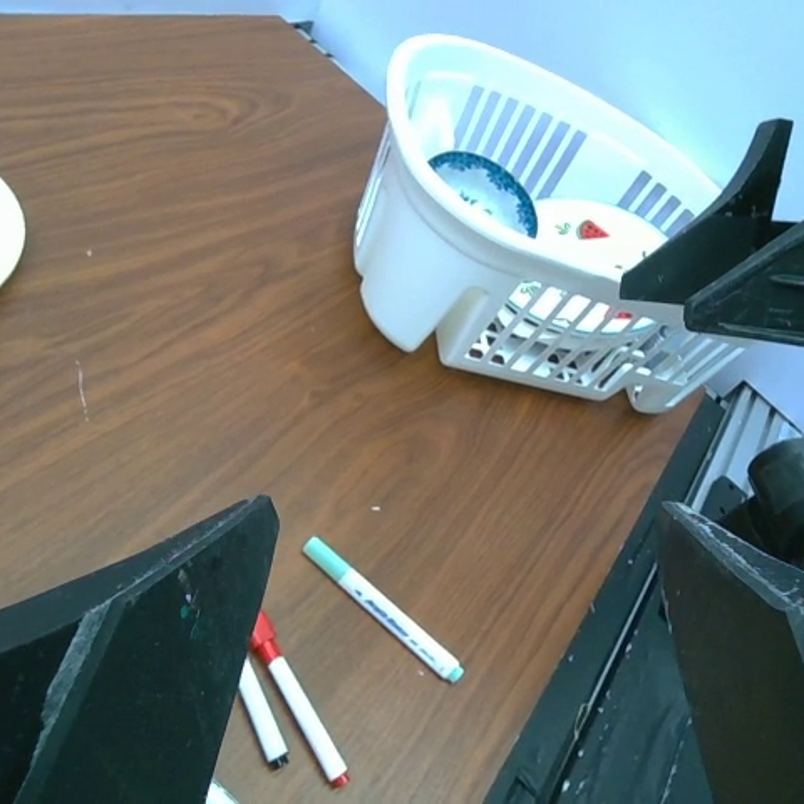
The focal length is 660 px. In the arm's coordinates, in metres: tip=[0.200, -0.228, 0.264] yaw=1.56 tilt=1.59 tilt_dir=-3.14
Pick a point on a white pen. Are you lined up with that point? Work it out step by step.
White pen: pixel (270, 737)
Going straight down, the gripper lands at: (242, 780)
Error right in the picture ~ 0.008 m
Error up in the picture ~ 0.018 m
Picture right, in the arm's axes = (cos(yaw), sin(yaw)) = (cos(1.56), sin(1.56)) = (0.011, 1.000)
Picture up, in the arm's axes = (-sin(yaw), cos(yaw)) = (-1.000, 0.011)
Move = error right * picture right + error up * picture up = 0.008 * (0.011, 1.000) + 0.018 * (-1.000, 0.011) = (-0.018, 0.008) m
Goal = tip + move = (0.200, -0.228) + (-0.018, 0.008) = (0.182, -0.220) m
Distance to move = sqrt((-0.018)**2 + 0.008**2) = 0.01970 m
Lined up (within 0.02 m)? 0.01970 < 0.02, so yes
